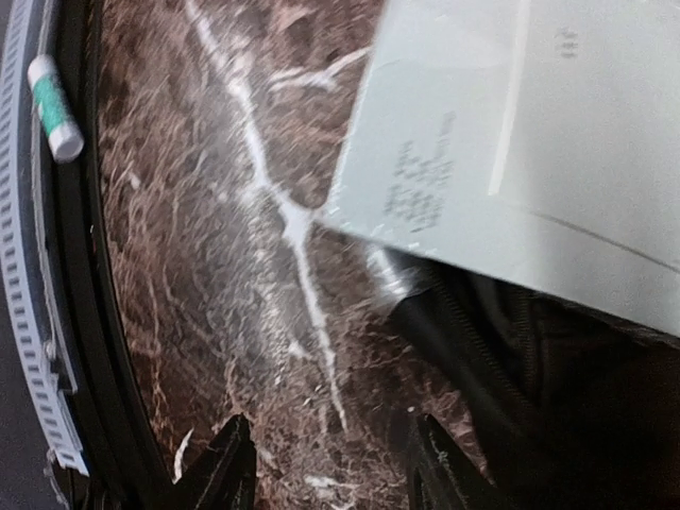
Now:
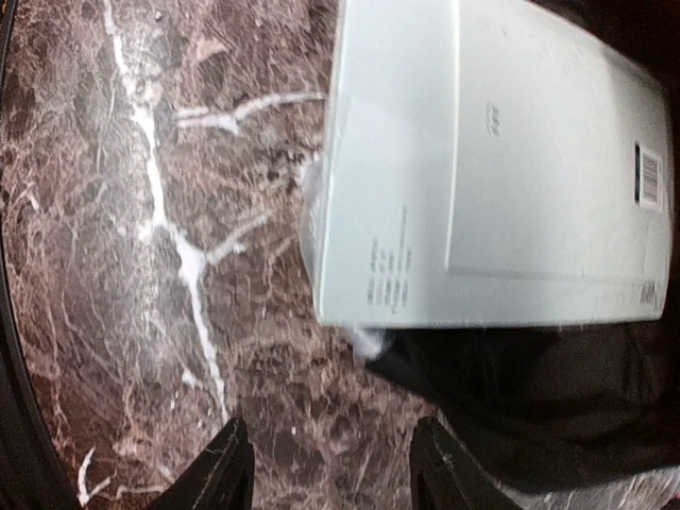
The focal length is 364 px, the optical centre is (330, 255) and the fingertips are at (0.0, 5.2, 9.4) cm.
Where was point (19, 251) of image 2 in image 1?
[121, 229]
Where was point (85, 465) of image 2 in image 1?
[182, 448]
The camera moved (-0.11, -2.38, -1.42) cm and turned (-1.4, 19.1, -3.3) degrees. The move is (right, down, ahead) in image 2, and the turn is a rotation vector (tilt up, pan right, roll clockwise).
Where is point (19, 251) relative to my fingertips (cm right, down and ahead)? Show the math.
Match in image 1: (121, 229)
Lens distortion: too large to triangulate
Estimated depth ≈ 14.3 cm
Right of the camera ≈ -16.3 cm
Down from the camera ≈ -0.2 cm
From the fingertips = (right, down, depth) - fingertips = (-16.3, -0.2, 14.3) - (0.0, 5.2, 9.4) = (-16.3, -5.4, 4.9) cm
Would the fingertips close on that exact spot? no
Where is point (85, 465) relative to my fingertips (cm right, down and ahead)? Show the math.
Match in image 1: (182, 448)
Lens distortion: too large to triangulate
Estimated depth ≈ 15.9 cm
Right of the camera ≈ -14.7 cm
Down from the camera ≈ 12.7 cm
From the fingertips = (right, down, depth) - fingertips = (-14.7, 12.7, 15.9) - (0.0, 5.2, 9.4) = (-14.7, 7.5, 6.5) cm
Would the fingertips close on that exact spot? no
